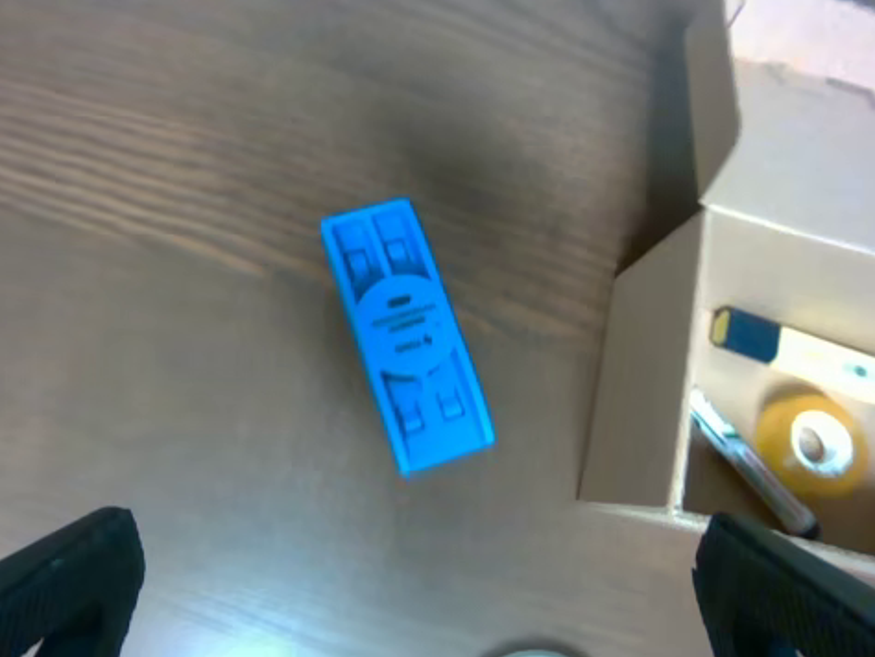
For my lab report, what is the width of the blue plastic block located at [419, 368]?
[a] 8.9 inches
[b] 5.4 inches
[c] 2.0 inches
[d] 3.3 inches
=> c
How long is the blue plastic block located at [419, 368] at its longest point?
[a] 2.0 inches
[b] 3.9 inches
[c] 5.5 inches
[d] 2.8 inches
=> c
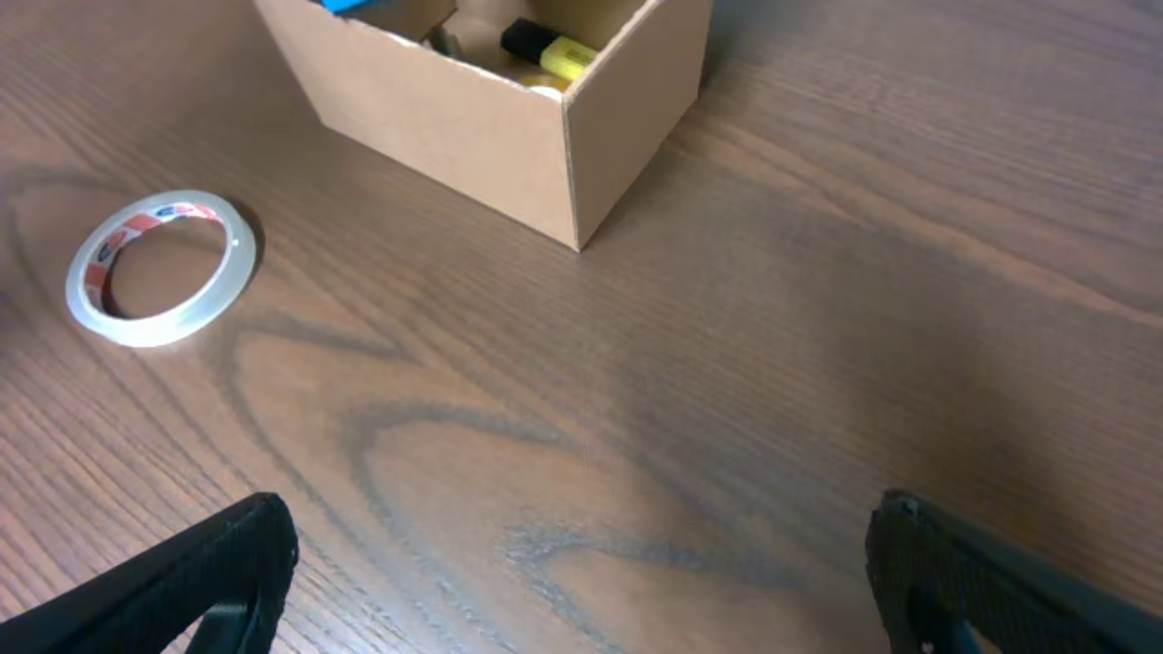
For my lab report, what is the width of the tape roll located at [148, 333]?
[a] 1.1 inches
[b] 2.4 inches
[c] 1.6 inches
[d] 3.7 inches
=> d
